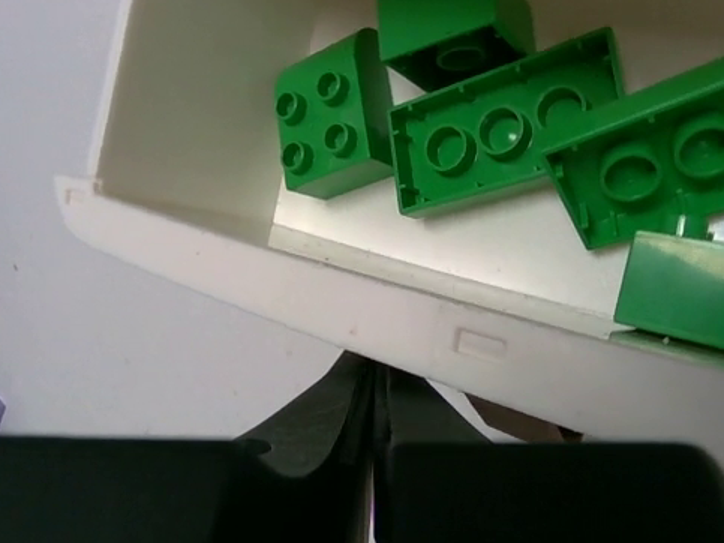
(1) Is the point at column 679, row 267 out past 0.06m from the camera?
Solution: Yes.
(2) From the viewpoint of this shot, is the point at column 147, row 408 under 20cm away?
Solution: No.
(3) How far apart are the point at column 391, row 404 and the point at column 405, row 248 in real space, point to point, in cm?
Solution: 12.0cm.
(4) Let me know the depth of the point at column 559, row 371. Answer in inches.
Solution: 4.0in.
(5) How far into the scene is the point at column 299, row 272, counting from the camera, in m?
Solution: 0.128m.
